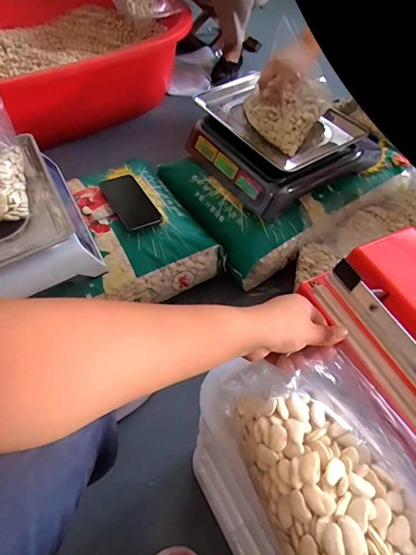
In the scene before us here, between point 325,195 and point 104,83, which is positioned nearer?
point 325,195

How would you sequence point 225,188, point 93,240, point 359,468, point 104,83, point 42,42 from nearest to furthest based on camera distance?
point 359,468 < point 93,240 < point 225,188 < point 104,83 < point 42,42

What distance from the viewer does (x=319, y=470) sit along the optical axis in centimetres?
29.6

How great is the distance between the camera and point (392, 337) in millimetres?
356

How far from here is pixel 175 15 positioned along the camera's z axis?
49.88 inches

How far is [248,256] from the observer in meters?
0.83

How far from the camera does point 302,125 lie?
2.591ft

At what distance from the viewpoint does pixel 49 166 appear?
0.81 metres

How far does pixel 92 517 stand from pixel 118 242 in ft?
1.56

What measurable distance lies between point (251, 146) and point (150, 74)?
25.75 inches

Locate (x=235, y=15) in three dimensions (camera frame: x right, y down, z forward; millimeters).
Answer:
(94, -888, 1303)

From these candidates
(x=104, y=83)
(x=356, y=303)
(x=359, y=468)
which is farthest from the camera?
(x=104, y=83)

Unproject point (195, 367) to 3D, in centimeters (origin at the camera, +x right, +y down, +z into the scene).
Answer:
(-1.0, 7.3, 31.4)

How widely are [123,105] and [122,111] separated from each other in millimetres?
20

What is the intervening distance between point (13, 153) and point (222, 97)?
0.50 meters

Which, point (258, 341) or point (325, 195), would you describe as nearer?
point (258, 341)

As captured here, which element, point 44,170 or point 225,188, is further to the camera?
point 225,188

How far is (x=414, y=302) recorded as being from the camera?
15.13 inches

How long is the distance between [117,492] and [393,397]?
48.4cm

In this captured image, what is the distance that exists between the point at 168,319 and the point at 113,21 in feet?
5.21

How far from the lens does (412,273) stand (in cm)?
40.1

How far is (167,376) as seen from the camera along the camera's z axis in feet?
0.99

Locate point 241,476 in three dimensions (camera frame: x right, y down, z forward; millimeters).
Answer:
(35, 208, 403)
